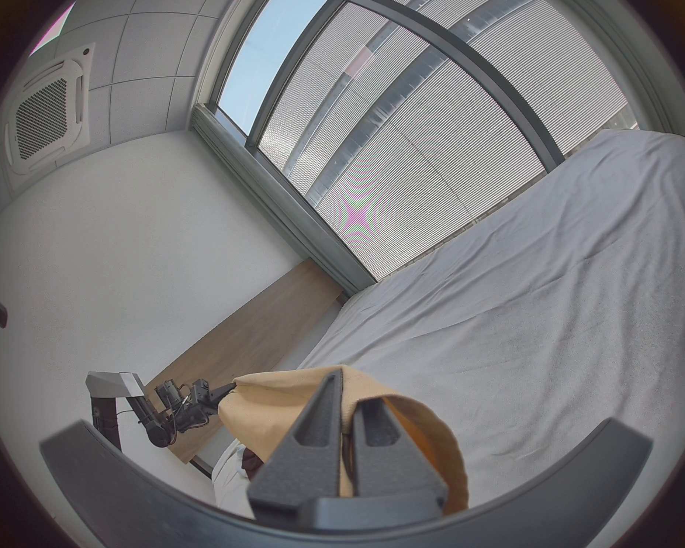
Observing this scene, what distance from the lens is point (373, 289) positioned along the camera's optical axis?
127.2 cm

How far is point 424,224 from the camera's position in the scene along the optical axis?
1132 mm

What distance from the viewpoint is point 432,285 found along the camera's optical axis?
2.277 ft

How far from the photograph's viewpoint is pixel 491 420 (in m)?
0.189

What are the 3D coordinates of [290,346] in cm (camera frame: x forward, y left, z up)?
(110.6, 31.8, -44.1)

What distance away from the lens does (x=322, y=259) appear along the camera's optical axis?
1.475 m

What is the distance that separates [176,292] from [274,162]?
1273mm

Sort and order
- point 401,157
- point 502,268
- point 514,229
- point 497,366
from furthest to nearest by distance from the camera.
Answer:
1. point 401,157
2. point 514,229
3. point 502,268
4. point 497,366

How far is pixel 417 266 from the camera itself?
1.007m

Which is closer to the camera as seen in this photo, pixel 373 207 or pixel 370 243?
pixel 373 207

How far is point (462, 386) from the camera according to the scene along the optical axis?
0.280 m

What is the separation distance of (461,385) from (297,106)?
5.762 ft

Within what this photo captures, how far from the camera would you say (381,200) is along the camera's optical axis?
1.196 m

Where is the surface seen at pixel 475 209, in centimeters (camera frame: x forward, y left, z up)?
(93.6, -77.5, 37.4)

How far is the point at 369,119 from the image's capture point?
970mm

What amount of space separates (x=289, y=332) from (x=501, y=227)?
4.035 feet

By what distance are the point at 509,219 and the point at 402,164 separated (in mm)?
696

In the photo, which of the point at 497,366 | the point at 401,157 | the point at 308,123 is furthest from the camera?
the point at 308,123

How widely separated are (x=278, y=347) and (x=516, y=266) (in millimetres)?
1166

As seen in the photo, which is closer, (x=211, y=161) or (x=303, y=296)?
(x=303, y=296)

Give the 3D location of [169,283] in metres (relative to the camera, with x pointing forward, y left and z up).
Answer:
(0.894, 1.025, -0.062)

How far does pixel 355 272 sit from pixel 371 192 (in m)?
0.583

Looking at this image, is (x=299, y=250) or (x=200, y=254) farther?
(x=299, y=250)
